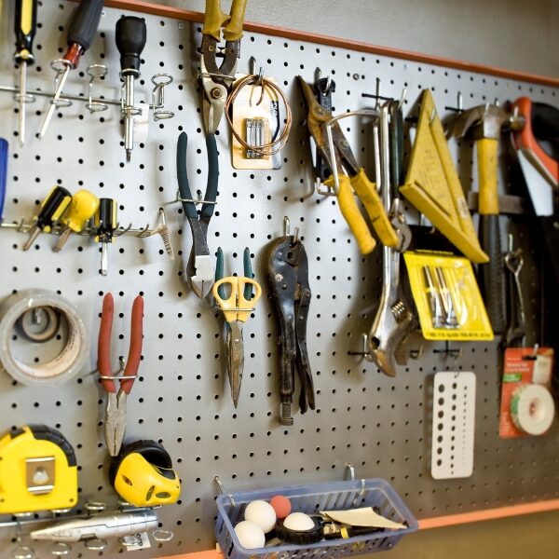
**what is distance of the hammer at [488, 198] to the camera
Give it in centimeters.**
134.0 cm

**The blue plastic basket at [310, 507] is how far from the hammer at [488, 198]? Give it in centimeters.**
49.1 cm

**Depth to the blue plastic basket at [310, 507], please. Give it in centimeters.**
123.0 cm

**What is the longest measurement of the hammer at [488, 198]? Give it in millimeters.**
320 mm

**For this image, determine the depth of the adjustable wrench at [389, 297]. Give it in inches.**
49.9 in

